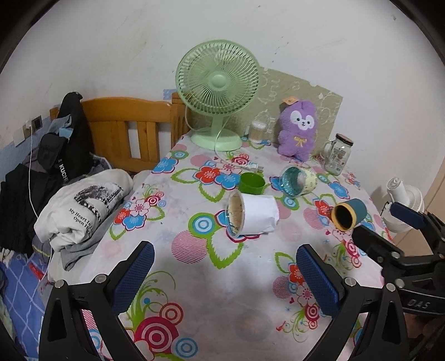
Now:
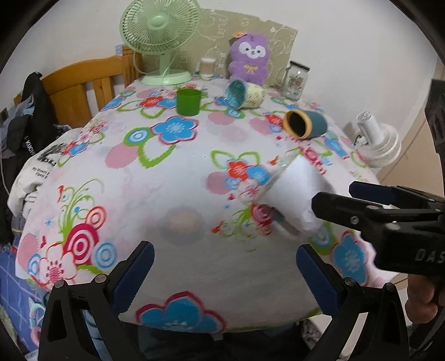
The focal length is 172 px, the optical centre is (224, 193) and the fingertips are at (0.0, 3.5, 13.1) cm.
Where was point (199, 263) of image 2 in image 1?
[265, 353]
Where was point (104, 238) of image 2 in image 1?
[184, 334]
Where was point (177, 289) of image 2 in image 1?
out of view
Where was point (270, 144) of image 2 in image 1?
[321, 241]
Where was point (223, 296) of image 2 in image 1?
out of view
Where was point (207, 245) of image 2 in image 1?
[271, 340]
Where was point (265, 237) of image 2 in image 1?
[312, 330]
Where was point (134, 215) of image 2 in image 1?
[211, 315]
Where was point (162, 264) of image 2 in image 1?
[237, 356]
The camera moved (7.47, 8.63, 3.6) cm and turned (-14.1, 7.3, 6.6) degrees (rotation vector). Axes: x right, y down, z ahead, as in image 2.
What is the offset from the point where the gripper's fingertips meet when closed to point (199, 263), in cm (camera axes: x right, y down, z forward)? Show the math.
In image 1: (265, 353)
Lens distortion: too large to triangulate
Depth ≈ 15.1 cm
Right of the camera ≈ -2.3 cm
Down from the camera ≈ 6.6 cm
Offset = (right, down, depth) - fingertips = (-2.3, 6.6, 15.1) - (0.0, 3.5, 13.1) = (-2.3, 3.1, 2.0) cm
If I closed now, would that point be between the fingertips? no
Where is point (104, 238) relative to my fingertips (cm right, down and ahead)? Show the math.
In image 1: (184, 334)
Lens distortion: too large to triangulate
Depth ≈ 14.5 cm
Right of the camera ≈ -12.6 cm
Down from the camera ≈ 4.7 cm
Offset = (right, down, depth) - fingertips = (-12.6, 4.7, 14.5) - (0.0, 3.5, 13.1) = (-12.6, 1.2, 1.4) cm
If I closed now, would that point be between the fingertips? no
